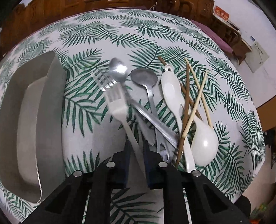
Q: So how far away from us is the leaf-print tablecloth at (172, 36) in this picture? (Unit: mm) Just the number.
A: 259
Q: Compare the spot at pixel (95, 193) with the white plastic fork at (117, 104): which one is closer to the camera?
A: spot at pixel (95, 193)
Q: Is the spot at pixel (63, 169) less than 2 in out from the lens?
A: No.
